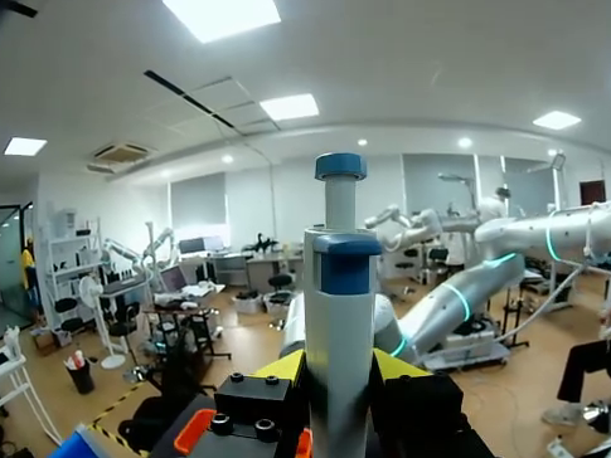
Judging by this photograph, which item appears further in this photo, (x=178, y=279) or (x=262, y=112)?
(x=262, y=112)

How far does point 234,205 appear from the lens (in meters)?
5.435

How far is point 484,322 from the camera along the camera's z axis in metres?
1.810

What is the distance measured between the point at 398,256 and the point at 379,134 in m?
2.092

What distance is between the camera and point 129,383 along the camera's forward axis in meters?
1.808

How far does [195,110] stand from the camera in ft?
8.617

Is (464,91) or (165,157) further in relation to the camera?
(165,157)

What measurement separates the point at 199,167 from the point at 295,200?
6.619 feet

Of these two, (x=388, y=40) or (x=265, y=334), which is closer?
(x=388, y=40)

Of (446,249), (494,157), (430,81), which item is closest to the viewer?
(430,81)

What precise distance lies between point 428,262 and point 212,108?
152.35 inches

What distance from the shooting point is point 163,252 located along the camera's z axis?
4022 mm

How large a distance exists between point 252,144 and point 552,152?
18.698 ft

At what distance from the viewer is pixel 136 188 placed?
507.9cm

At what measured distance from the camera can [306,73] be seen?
2175 millimetres

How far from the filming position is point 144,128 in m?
2.732

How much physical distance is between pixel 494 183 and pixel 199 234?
6.494 meters

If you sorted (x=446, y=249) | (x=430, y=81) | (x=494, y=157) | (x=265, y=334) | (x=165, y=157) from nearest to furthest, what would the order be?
(x=430, y=81) → (x=265, y=334) → (x=446, y=249) → (x=165, y=157) → (x=494, y=157)

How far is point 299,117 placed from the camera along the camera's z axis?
3347 mm

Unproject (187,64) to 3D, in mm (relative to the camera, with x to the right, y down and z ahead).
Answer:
(-990, -1338, 1715)

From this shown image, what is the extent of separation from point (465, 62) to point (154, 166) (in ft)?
15.046

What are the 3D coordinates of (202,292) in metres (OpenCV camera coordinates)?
(-0.868, 0.508, 2.065)

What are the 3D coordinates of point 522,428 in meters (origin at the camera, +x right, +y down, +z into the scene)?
(1.262, 1.178, 0.842)
